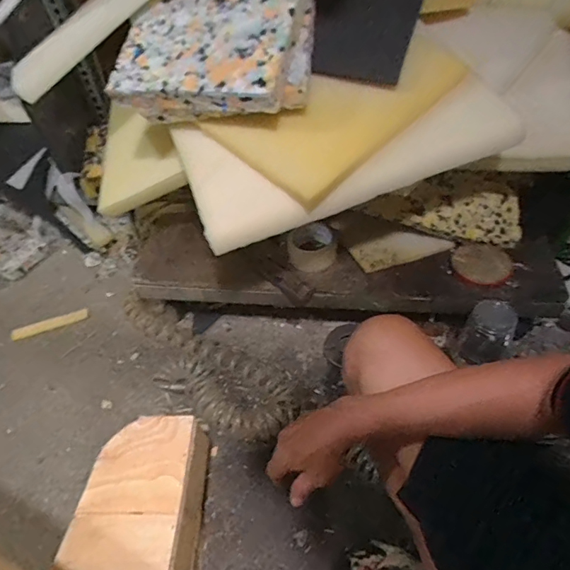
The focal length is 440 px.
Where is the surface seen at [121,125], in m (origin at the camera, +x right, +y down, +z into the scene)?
(-0.316, -0.309, 0.857)

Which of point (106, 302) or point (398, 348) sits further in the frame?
point (106, 302)

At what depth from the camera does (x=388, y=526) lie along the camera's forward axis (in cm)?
70.7

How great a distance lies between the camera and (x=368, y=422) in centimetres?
46.2

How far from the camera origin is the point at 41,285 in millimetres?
1166

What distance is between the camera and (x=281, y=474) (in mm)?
526

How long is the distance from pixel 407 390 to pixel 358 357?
0.261 ft

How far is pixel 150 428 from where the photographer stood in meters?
0.641

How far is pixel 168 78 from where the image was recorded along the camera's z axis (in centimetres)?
58.1

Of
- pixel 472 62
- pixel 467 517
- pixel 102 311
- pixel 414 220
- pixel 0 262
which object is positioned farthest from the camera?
pixel 0 262

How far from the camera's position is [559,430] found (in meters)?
0.427

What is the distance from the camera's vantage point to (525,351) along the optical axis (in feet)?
2.997

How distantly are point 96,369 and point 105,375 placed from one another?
0.028 m

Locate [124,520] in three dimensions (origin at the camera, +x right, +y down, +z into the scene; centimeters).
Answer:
(-20.3, 30.0, 56.4)

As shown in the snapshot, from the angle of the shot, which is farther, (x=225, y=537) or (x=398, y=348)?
(x=225, y=537)

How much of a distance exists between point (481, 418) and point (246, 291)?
503 millimetres

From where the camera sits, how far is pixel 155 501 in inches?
22.62

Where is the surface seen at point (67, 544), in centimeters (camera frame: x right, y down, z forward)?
(-27.0, 32.2, 55.2)

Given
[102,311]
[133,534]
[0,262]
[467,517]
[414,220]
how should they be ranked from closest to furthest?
[467,517]
[133,534]
[414,220]
[102,311]
[0,262]

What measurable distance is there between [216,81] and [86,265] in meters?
0.798

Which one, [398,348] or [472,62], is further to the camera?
[472,62]

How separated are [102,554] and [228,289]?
465 millimetres

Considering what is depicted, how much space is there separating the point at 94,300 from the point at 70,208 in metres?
0.294
